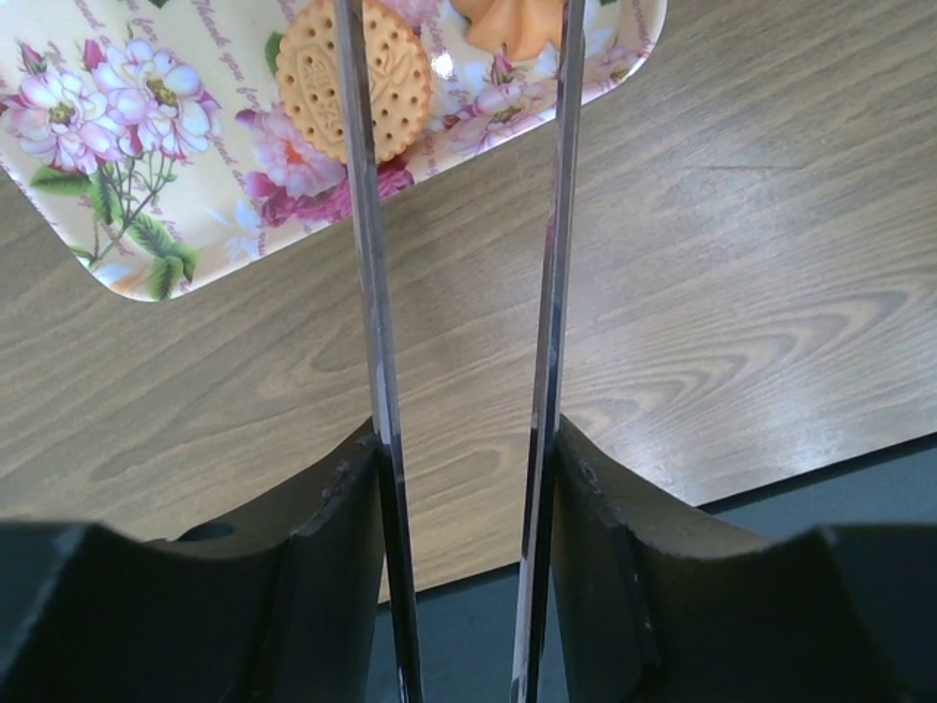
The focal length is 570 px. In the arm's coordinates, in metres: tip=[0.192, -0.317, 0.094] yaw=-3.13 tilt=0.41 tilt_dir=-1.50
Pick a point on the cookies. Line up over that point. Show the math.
Cookies: at (311, 81)
Spot straight below the gripper: (474, 304)
Gap right in the image ≈ -0.049 m
Gap up in the image ≈ 0.081 m
Image right, in the arm's axes = (cos(yaw), sin(yaw)) = (cos(-3.13), sin(-3.13)) = (-1.000, -0.012)
Image up, in the arm's axes = (-sin(yaw), cos(yaw)) = (0.012, -1.000)
Move = gap right × image right + gap up × image up = -0.049 × (-1.000, -0.012) + 0.081 × (0.012, -1.000) = (0.050, -0.080) m
Target = tip + move = (0.192, -0.317) + (0.050, -0.080) = (0.242, -0.397) m
Length of the move = √(0.050² + (-0.080)²) = 0.094 m
Lined up to begin with (within 0.02 m)? 0.094 ≥ 0.02, so no
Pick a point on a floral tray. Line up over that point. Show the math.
Floral tray: at (176, 220)
Spot straight below the gripper: (474, 304)
Gap right in the image ≈ -0.110 m
Gap up in the image ≈ 0.035 m
Image right, in the arm's axes = (cos(yaw), sin(yaw)) = (cos(-3.13), sin(-3.13)) = (-1.000, -0.012)
Image up, in the arm's axes = (-sin(yaw), cos(yaw)) = (0.012, -1.000)
Move = gap right × image right + gap up × image up = -0.110 × (-1.000, -0.012) + 0.035 × (0.012, -1.000) = (0.110, -0.034) m
Target = tip + move = (0.192, -0.317) + (0.110, -0.034) = (0.302, -0.351) m
Length of the move = √(0.110² + (-0.034)²) = 0.115 m
Lined up to begin with (within 0.02 m)? 0.115 ≥ 0.02, so no
